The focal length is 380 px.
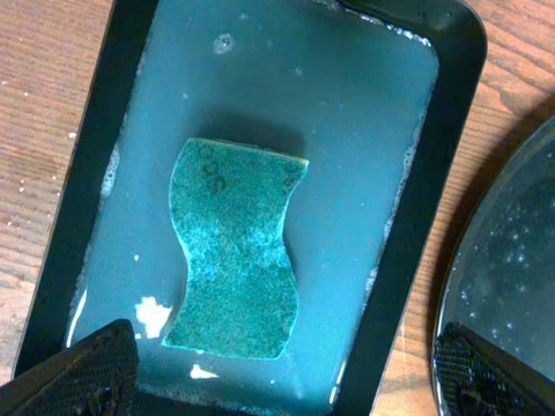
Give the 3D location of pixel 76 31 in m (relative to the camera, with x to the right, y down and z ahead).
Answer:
(-0.112, -0.099, 0.211)

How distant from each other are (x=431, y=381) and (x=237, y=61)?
0.805ft

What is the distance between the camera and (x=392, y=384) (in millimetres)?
251

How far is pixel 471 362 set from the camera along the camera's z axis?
0.256 feet

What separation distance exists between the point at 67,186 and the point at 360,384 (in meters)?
0.20

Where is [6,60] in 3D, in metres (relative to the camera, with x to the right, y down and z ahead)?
(-0.149, -0.081, 0.209)

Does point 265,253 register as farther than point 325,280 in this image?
No

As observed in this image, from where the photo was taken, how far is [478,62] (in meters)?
0.20

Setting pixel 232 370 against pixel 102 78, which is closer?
pixel 102 78

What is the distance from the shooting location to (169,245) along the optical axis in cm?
22.4

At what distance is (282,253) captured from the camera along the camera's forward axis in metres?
0.20

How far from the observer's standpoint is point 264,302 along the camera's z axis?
0.680 feet

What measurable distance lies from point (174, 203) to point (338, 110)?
11.2 cm

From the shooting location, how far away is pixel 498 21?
0.24m

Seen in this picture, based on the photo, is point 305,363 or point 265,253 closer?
point 265,253

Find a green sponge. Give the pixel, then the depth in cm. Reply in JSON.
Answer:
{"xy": [238, 249], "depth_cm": 20.0}

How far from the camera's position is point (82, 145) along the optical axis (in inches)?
7.46

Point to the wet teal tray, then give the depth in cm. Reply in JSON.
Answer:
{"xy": [441, 173], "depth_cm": 21.8}

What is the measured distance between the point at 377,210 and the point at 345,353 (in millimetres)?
95
